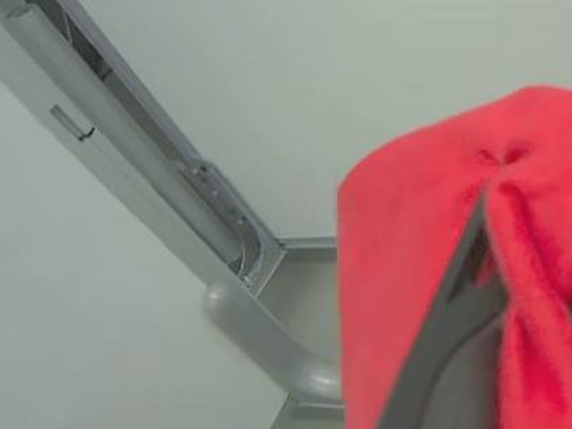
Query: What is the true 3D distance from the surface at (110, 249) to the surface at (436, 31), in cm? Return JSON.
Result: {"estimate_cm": 34}
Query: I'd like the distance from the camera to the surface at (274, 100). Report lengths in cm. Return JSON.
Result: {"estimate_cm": 83}
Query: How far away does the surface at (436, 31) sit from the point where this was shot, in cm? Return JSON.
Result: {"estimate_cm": 63}
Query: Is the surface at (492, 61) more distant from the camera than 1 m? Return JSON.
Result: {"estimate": false}
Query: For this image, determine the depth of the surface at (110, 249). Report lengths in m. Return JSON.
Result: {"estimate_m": 0.65}
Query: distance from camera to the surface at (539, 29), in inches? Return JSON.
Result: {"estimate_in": 23}
